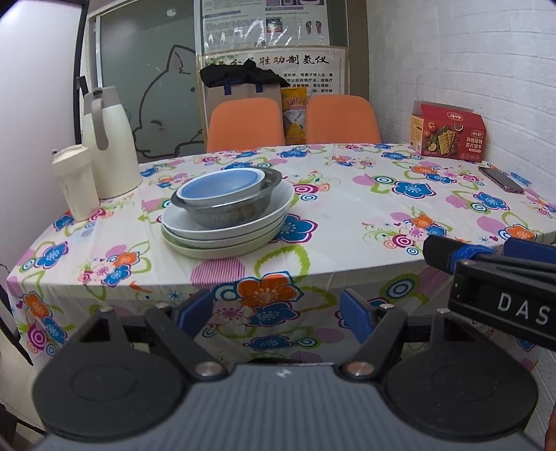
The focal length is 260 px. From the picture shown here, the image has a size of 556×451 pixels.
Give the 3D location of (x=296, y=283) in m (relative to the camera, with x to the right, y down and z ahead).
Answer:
(0.010, 0.055, 0.265)

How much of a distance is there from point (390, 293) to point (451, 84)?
875mm

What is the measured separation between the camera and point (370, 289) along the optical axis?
0.928ft

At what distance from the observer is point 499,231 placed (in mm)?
302

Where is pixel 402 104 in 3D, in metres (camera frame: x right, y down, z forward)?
(0.572, -0.630, 1.088)

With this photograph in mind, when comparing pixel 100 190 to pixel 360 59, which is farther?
pixel 360 59

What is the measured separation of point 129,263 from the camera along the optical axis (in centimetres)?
28.4

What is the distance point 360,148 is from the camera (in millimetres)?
711

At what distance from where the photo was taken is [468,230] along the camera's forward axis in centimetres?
31.2

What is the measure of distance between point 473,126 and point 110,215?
0.945 meters

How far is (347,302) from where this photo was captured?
0.434 ft

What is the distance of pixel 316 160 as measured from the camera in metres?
0.609

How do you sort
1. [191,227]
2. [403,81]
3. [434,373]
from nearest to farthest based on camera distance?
[434,373], [191,227], [403,81]

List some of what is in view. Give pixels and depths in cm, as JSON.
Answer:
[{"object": "grey metal bowl", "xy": [229, 212], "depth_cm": 27.4}, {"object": "phone", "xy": [500, 179], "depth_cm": 47.4}, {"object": "blue bowl", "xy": [221, 186], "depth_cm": 34.9}, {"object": "cream tumbler", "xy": [75, 182], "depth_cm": 36.0}, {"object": "red cracker box", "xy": [448, 132], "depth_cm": 60.0}, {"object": "cream thermos jug", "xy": [109, 144], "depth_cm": 43.5}]

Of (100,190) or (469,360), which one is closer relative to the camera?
(469,360)

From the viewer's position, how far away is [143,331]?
0.269 feet

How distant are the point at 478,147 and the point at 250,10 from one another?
1.461 meters

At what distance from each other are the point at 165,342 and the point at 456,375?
8.5cm
